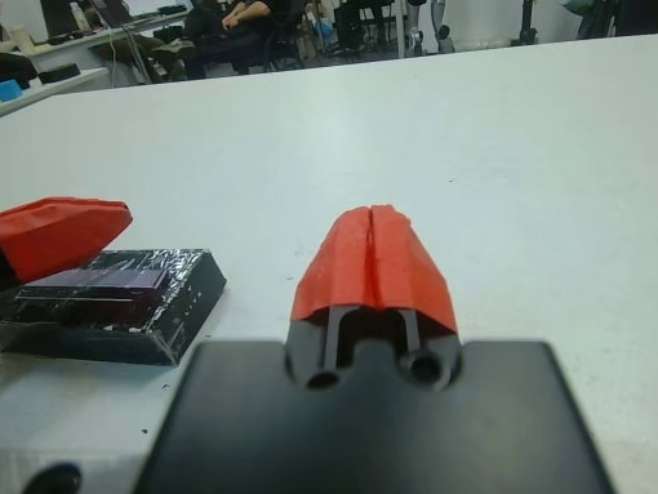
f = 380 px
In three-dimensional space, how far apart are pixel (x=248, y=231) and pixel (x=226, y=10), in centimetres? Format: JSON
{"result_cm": 279.9}

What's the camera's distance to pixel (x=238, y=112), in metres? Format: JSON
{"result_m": 0.518}

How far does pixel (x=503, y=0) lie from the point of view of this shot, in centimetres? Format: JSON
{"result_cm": 253.0}

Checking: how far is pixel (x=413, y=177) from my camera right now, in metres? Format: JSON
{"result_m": 0.286}

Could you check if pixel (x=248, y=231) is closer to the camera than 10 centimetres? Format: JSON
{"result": false}

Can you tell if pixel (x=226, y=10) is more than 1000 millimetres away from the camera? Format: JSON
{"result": true}

